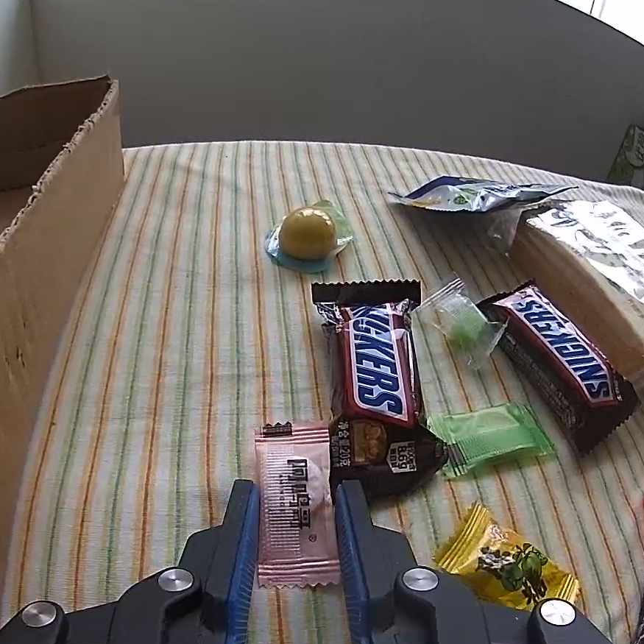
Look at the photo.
How wide is the yellow candy at (308, 235) from the gripper's point of view? Answer in mm. Format: JSON
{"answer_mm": 25}
Which one is deeper in the image, the yellow candy at (308, 235) or the pink sachet? Format: JSON
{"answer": "yellow candy"}
So how far away from us is the cardboard box at (13, 182) in this picture? Answer in mm. Format: JSON
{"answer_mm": 219}
